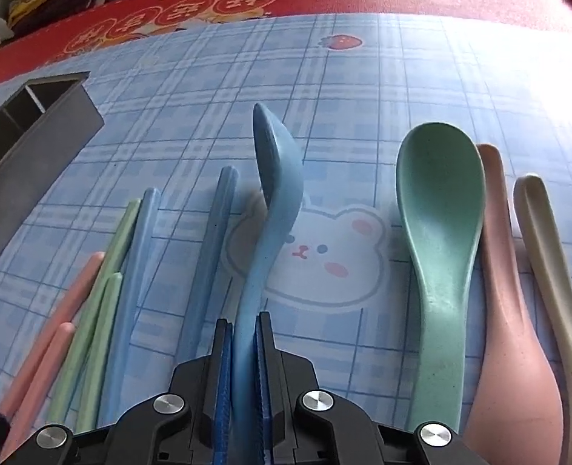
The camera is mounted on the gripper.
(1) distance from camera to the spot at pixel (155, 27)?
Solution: Estimated at 0.336 m.
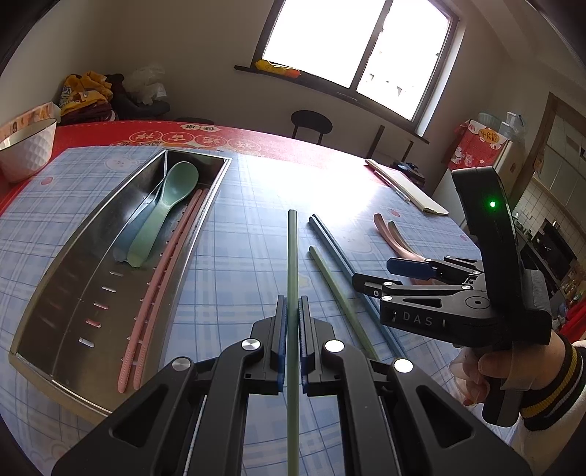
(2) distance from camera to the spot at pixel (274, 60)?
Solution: Estimated at 1.030 m.
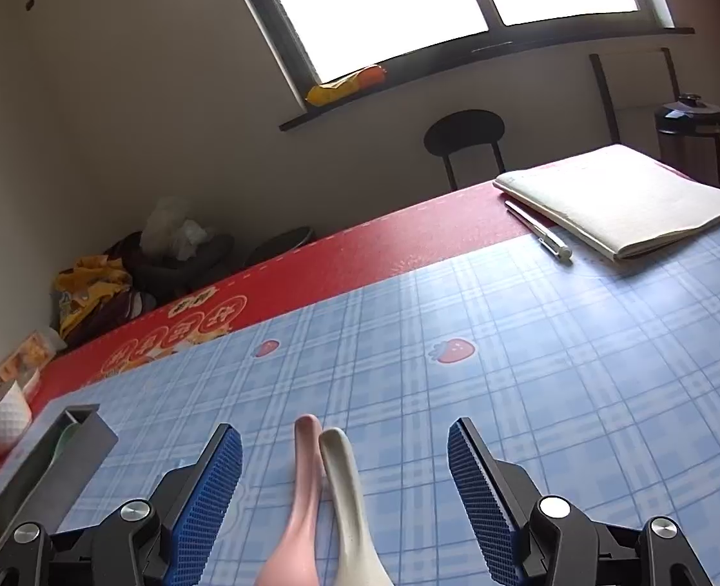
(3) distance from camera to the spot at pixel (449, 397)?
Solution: Estimated at 0.215 m.
